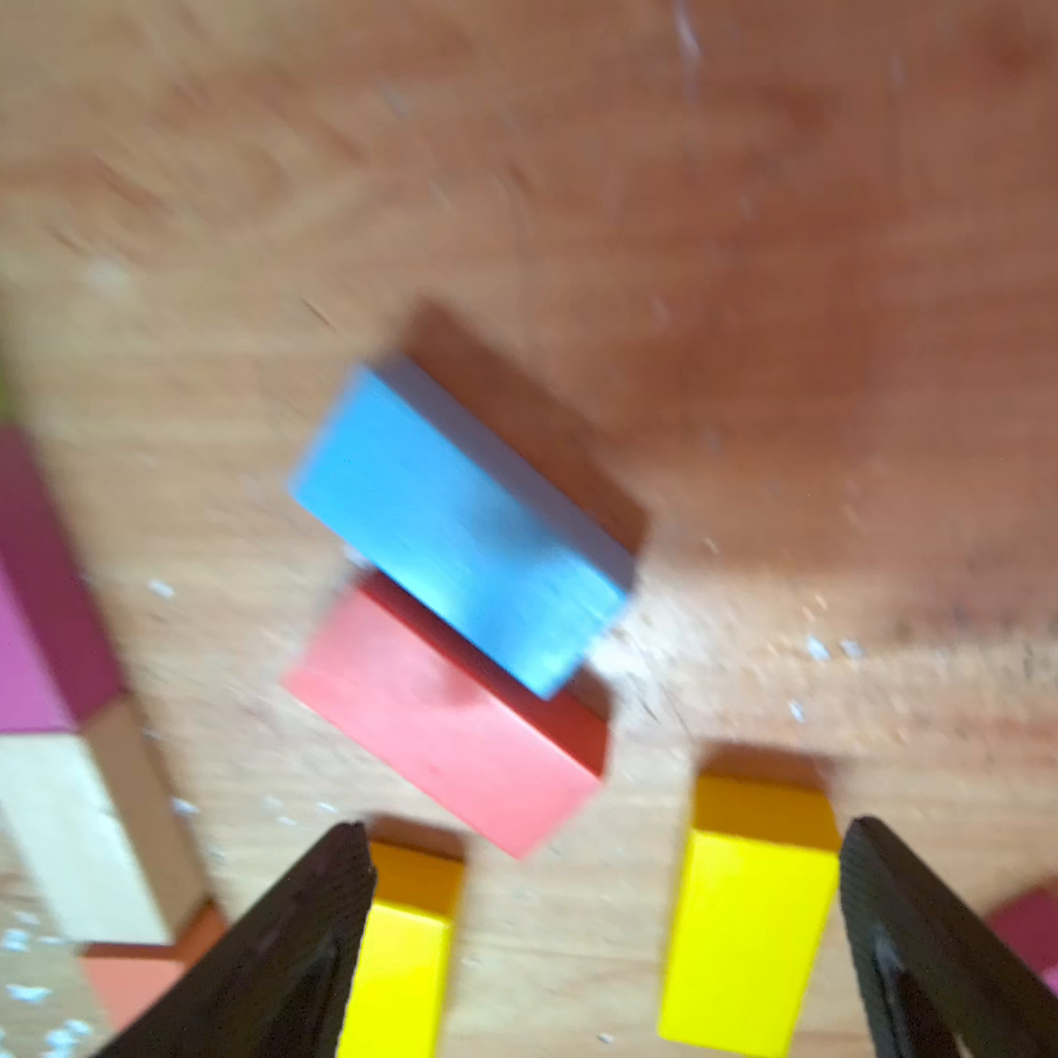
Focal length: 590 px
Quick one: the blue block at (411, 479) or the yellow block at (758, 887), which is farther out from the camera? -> My answer is the yellow block.
